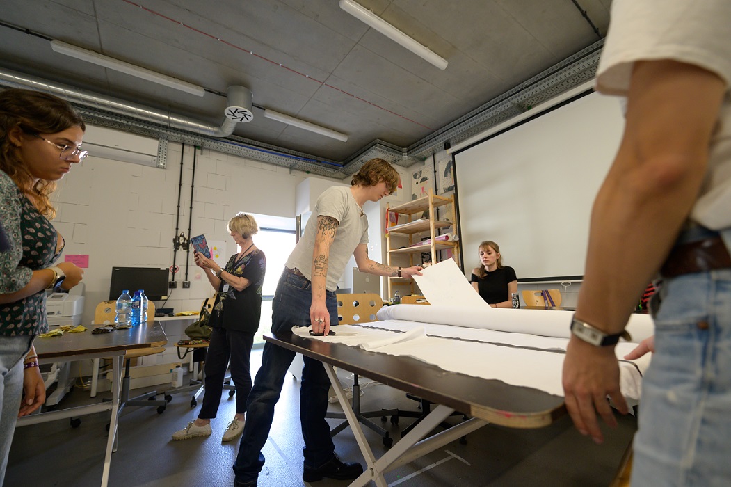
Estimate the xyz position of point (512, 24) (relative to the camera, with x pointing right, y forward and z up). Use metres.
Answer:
(1.22, 2.68, 1.82)

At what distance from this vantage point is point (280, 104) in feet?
12.1

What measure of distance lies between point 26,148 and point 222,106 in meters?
3.26

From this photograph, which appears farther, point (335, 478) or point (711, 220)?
point (335, 478)

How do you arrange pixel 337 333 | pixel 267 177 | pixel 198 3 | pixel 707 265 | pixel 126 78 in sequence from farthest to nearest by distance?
pixel 267 177
pixel 126 78
pixel 198 3
pixel 337 333
pixel 707 265

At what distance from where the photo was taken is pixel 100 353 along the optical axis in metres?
1.32

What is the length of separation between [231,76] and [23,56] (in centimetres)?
177

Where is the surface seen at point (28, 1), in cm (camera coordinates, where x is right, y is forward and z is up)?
(-246, 236, 177)

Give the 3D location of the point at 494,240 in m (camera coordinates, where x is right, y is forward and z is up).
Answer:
(1.47, 3.69, 0.04)

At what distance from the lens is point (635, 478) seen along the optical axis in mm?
357

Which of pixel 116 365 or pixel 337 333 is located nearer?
pixel 337 333

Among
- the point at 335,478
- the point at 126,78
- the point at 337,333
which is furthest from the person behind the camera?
the point at 126,78

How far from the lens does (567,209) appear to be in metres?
3.10

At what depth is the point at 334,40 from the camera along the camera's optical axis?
2.79m

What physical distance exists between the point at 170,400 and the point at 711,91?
333cm

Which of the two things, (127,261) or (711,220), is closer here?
(711,220)

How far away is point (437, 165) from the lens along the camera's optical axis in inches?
182

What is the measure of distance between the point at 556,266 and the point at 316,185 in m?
3.22

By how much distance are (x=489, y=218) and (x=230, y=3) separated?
317cm

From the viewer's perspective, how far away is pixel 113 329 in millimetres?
2031

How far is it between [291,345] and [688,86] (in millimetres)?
1003

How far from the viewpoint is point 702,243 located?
1.11ft

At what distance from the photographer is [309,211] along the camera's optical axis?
4.70 metres
